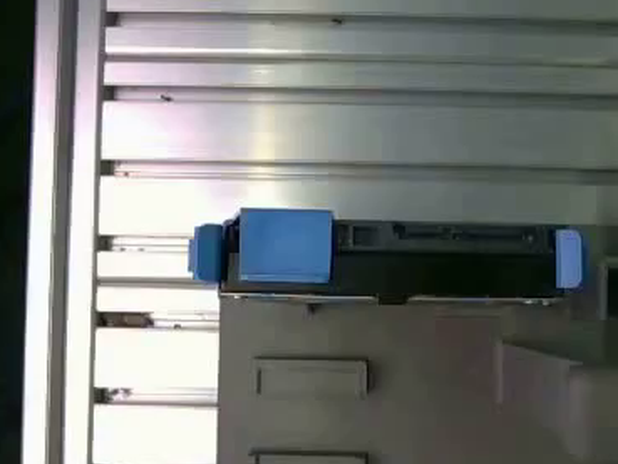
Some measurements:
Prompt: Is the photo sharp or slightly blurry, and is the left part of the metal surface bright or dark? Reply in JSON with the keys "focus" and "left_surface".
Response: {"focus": "slightly blurry", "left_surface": "bright"}

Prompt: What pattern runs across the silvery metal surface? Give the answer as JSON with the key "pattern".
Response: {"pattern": "parallel straight grooves"}

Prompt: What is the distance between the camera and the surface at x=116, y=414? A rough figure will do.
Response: Around 345mm.

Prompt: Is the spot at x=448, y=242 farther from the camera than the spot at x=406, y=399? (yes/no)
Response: No

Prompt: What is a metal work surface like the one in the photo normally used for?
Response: Supporting and fixing workpieces

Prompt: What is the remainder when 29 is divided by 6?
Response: The remainder is 5.

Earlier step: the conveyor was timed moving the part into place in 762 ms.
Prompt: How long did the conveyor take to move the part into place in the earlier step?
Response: The conveyor took 762 ms to move the part into place.

